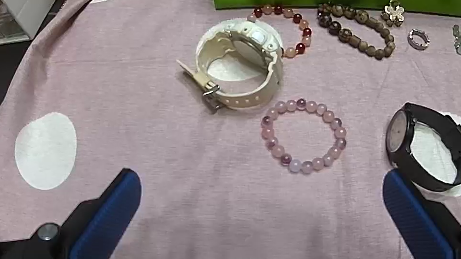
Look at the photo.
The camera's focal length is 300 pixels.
Pushing the cream watch at 245,38 in a straight line until it touches the black watch at 400,131: which way does the cream watch at 245,38 travel in the camera's view, left or right? right
After a horizontal flip of this frame, like a selfie preview, where would the black watch at 400,131 appear: left or right? left
